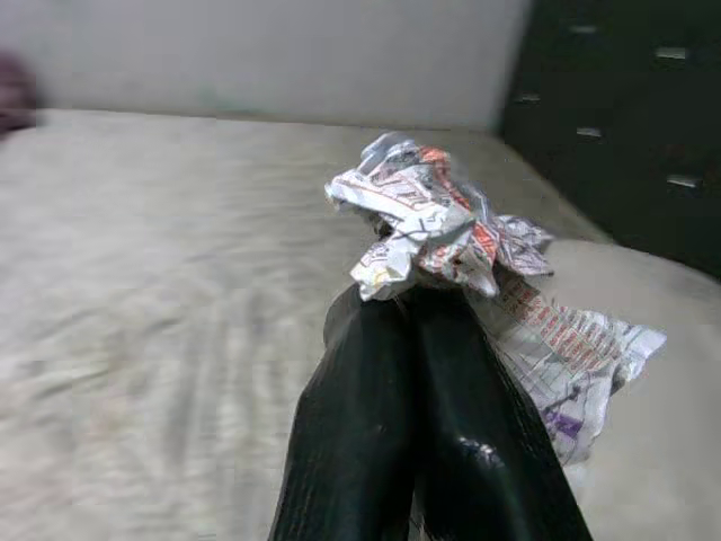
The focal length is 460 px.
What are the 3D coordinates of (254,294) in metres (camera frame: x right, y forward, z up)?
(-0.153, 0.653, -0.038)

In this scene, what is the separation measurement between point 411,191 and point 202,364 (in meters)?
0.515

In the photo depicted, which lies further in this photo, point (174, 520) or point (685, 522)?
point (174, 520)

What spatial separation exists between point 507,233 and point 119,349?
567 millimetres

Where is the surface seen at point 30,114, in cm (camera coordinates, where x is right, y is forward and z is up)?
(-73.4, 101.1, 34.4)

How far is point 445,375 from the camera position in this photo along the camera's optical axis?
0.063 meters

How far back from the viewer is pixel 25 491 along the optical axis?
16.11 inches

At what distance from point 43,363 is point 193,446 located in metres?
0.217

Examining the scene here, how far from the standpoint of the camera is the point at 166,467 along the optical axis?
1.440 feet

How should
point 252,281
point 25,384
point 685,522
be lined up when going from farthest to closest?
point 252,281 > point 25,384 > point 685,522

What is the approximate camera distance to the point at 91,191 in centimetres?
84.7

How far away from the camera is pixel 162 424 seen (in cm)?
47.6

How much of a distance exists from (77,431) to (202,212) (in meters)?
0.453

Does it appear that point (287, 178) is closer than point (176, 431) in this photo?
No

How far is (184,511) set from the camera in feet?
1.341

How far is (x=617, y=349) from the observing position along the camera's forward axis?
0.299 feet

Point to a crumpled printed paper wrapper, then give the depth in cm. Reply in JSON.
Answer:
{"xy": [433, 224], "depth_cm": 7.8}

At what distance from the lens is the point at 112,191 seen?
85.2cm
